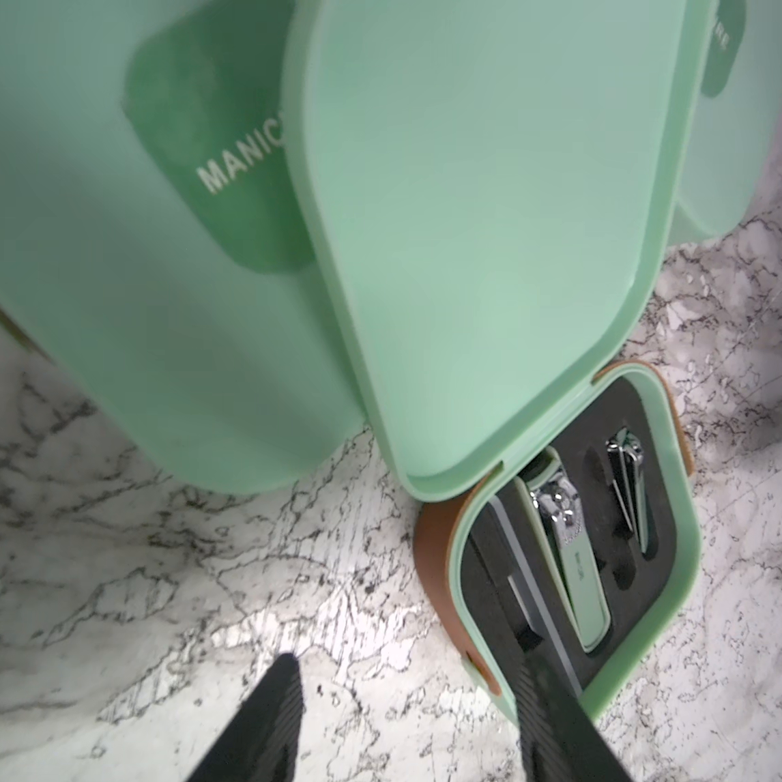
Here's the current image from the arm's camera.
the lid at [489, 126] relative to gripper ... right by 15 mm, up by 94 mm, forward by 28 mm
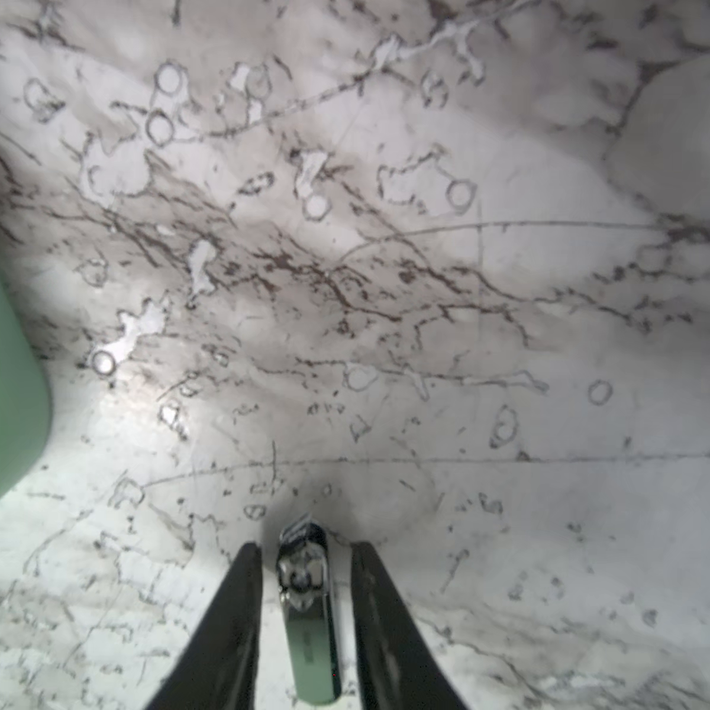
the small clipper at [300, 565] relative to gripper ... left by 3 mm, up by 4 mm, back by 1 mm
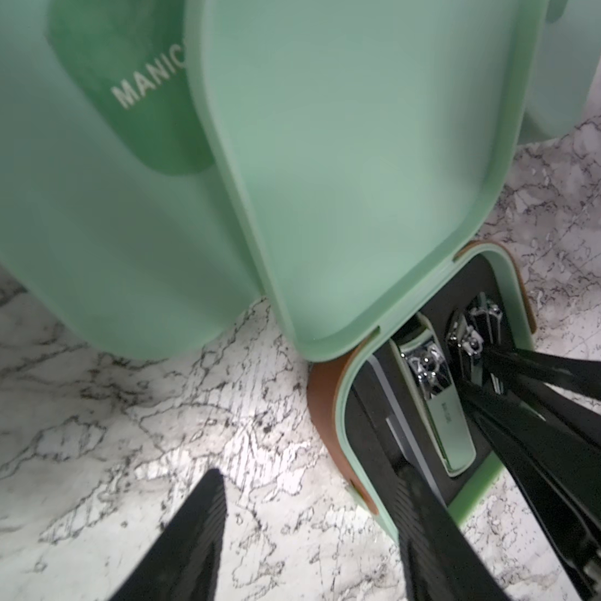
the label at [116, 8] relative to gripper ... left by 37 mm, up by 100 mm, forward by 25 mm
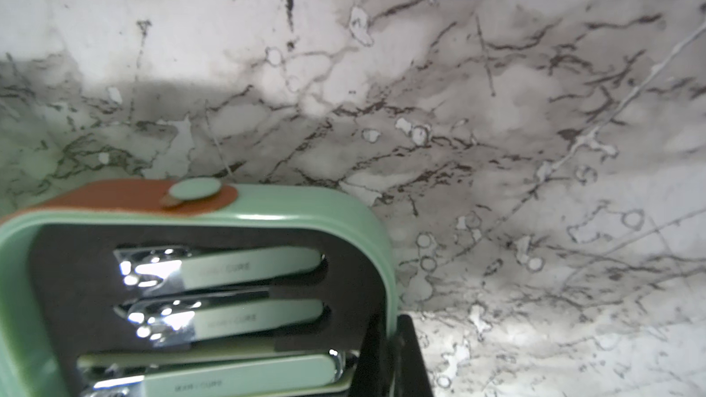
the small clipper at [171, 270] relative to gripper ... left by 59 mm, up by 29 mm, back by 3 mm
